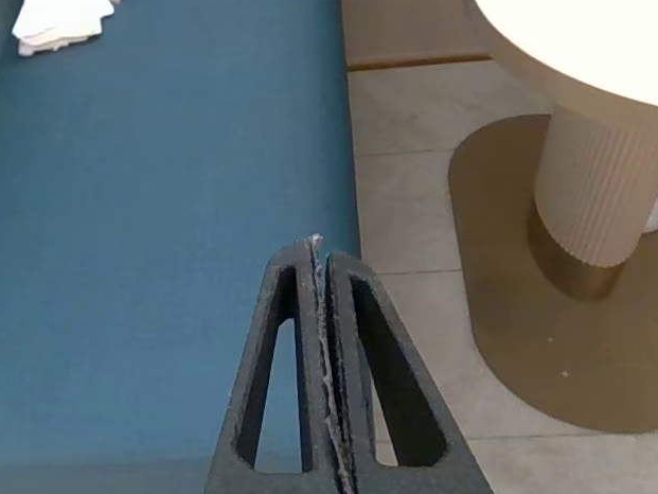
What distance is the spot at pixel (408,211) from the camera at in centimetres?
I'd estimate 130.1 centimeters.

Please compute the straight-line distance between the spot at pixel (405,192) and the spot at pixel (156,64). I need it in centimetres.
About 56.1 centimeters, straight-line.

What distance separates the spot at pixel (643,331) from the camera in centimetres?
Around 111.2 centimeters.

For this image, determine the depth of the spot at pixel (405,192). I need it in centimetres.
133.5 centimeters.

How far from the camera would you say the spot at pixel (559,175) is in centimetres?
106.4 centimeters or so.

